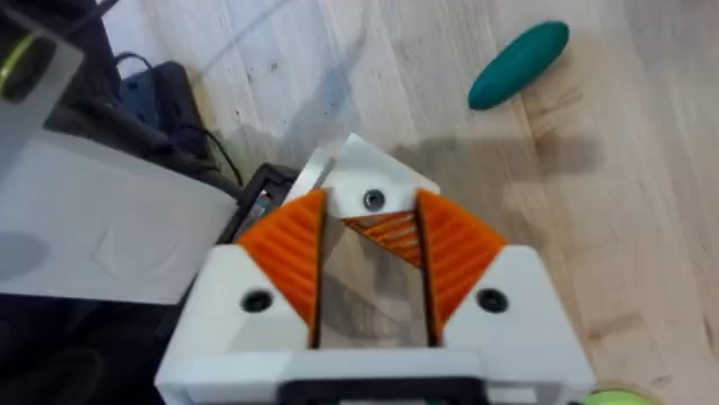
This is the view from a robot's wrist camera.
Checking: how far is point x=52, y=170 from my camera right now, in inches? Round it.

6

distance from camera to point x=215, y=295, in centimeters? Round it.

12

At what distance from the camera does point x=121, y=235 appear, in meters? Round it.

0.17

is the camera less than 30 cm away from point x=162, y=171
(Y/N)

Y

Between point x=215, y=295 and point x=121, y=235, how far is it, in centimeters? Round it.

7

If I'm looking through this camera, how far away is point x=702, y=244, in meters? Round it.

0.33

